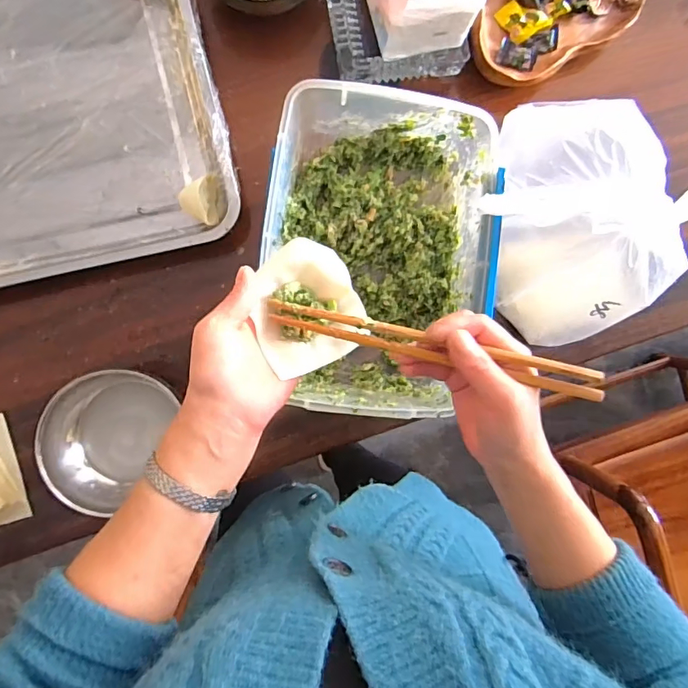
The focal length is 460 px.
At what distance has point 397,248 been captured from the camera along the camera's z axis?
1.673ft

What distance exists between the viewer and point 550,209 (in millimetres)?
413

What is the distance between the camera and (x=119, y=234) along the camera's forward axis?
51.6 centimetres

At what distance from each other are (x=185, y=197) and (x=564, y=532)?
1.531 ft

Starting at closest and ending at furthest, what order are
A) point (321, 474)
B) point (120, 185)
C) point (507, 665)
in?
point (507, 665) → point (120, 185) → point (321, 474)

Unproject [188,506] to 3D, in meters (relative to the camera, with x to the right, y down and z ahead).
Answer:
(-0.097, 0.101, 0.308)

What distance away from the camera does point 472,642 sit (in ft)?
0.755

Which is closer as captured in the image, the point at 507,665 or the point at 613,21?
the point at 507,665

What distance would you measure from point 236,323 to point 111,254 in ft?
0.890

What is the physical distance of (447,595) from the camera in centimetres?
26.0

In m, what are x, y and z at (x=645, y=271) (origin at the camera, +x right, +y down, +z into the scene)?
(0.293, -0.072, 0.425)

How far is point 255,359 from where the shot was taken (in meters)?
0.329

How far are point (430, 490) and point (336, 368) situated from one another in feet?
0.604

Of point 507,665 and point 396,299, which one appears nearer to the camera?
point 507,665

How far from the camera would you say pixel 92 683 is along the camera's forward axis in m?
0.284

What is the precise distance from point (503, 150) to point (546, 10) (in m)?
0.230

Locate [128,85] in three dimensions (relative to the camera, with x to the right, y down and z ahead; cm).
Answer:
(-24.0, -29.1, 50.9)

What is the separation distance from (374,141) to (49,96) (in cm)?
35.7

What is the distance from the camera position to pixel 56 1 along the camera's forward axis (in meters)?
0.497

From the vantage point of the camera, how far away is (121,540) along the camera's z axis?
0.306 m

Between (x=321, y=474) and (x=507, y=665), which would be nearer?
(x=507, y=665)

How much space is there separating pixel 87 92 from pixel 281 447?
17.64 inches

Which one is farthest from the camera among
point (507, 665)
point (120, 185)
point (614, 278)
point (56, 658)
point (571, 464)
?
point (571, 464)
